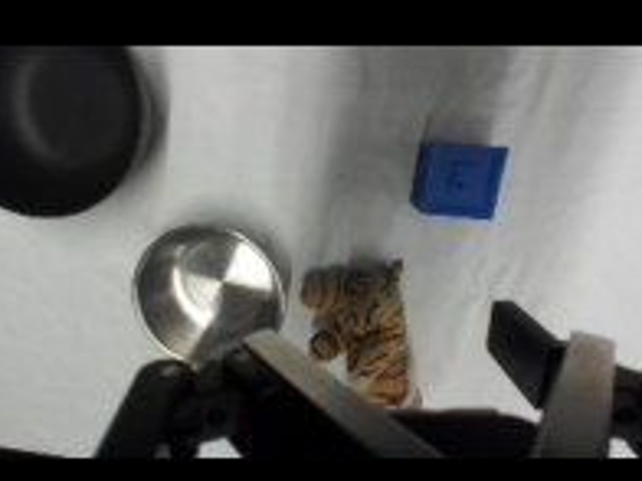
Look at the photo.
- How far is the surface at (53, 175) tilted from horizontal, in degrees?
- 40 degrees
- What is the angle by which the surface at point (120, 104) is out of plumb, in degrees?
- 90 degrees
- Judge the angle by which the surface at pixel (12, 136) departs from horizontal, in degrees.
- 31 degrees
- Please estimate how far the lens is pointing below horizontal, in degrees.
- 77 degrees
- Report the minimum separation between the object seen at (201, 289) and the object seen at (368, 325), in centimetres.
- 1.9 centimeters
